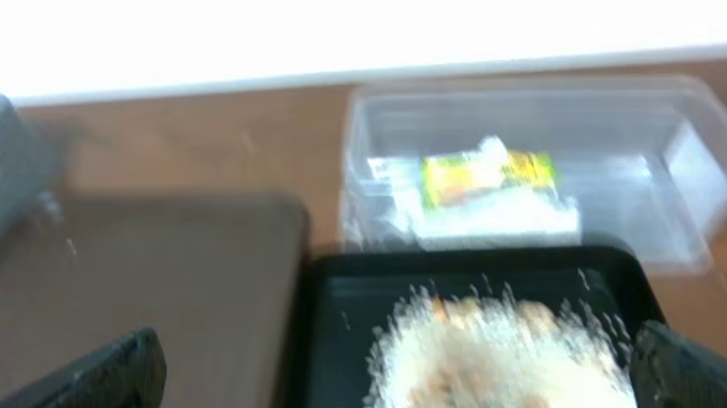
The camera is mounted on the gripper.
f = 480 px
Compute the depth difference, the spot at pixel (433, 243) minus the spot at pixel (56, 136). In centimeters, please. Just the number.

-19.1

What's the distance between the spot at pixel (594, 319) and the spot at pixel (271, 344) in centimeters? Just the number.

25.7

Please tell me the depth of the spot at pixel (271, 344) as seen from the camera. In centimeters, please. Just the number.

38.1

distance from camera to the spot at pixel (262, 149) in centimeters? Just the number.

54.8

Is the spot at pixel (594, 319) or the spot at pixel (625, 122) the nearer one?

spot at pixel (594, 319)

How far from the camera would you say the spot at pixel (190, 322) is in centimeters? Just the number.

40.0

